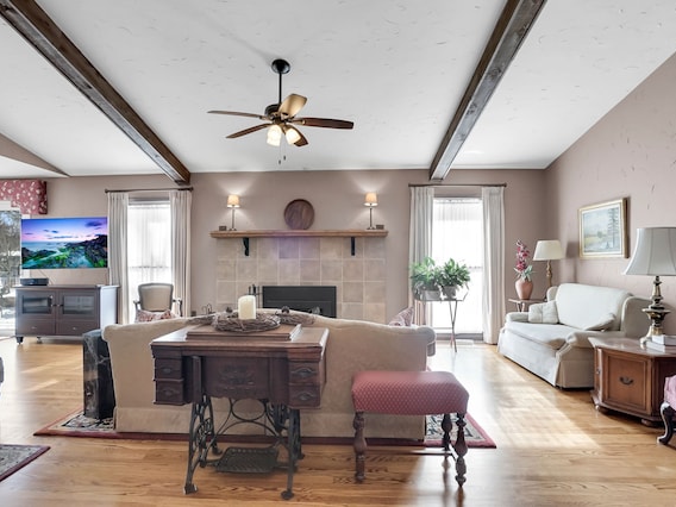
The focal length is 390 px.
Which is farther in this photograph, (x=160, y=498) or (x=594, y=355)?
(x=594, y=355)

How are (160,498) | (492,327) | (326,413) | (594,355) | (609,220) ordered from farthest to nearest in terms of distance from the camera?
(492,327), (609,220), (594,355), (326,413), (160,498)

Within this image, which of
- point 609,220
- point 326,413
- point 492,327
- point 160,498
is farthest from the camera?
point 492,327

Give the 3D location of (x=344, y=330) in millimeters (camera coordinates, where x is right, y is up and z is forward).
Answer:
(37, -474, 2429)

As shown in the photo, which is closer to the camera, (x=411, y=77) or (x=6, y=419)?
(x=6, y=419)

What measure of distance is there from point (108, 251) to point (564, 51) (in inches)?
238

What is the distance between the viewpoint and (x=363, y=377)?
2.23 metres

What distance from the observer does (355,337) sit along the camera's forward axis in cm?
244

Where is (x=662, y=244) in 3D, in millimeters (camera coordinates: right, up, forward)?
(2241, 61, 2816)

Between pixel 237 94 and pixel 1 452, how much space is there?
3.37 m

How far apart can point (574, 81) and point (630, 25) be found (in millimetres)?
692

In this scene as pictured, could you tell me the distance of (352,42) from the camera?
324 centimetres

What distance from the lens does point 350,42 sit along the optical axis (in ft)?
10.6

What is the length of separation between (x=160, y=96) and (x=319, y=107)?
165 cm

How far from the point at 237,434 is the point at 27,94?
4.01 metres

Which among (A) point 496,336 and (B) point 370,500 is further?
(A) point 496,336

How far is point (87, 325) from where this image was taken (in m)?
5.24

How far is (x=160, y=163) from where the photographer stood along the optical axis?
510 centimetres

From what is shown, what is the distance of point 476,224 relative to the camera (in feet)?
19.0

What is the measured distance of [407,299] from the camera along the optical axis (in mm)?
5701

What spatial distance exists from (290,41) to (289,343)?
2.56 m

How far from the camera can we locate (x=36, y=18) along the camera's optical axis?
2854 millimetres

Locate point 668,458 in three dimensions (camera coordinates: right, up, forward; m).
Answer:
(1.92, -1.20, 2.37)
